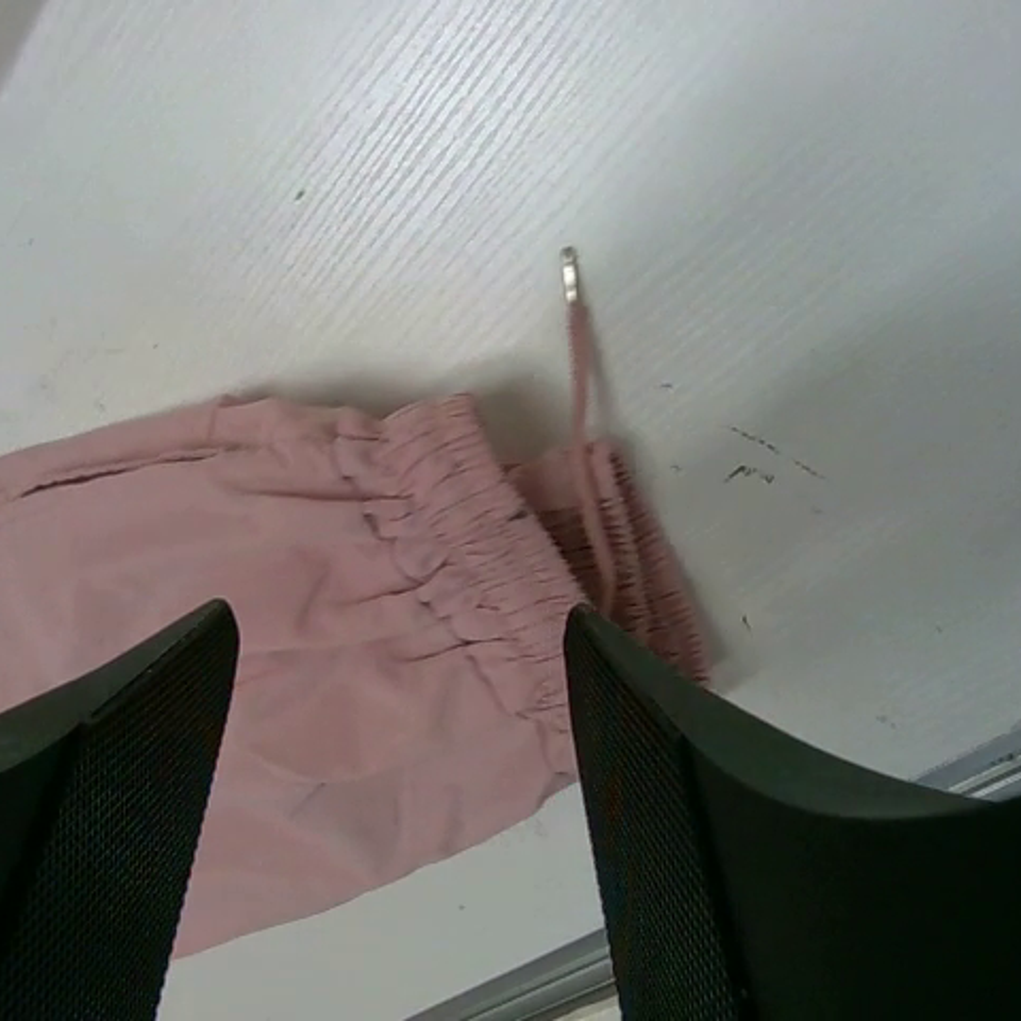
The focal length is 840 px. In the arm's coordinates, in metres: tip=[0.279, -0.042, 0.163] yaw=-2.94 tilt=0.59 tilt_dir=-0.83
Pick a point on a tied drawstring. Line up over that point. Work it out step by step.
Tied drawstring: pixel (581, 324)
Going straight down, the gripper lands at: (560, 409)
Gap right in the image ≈ 0.005 m
Gap up in the image ≈ 0.030 m
Image right, in the arm's axes = (cos(yaw), sin(yaw)) = (cos(-2.94), sin(-2.94)) = (-0.980, -0.200)
Image up, in the arm's axes = (-sin(yaw), cos(yaw)) = (0.200, -0.980)
Move = gap right × image right + gap up × image up = 0.005 × (-0.980, -0.200) + 0.030 × (0.200, -0.980) = (0.001, -0.030) m
Target = tip + move = (0.279, -0.042) + (0.001, -0.030) = (0.280, -0.072) m
Distance to move = √(0.001² + (-0.030)²) = 0.030 m
Already lined up (within 0.02 m)? 0.030 ≥ 0.02, so no
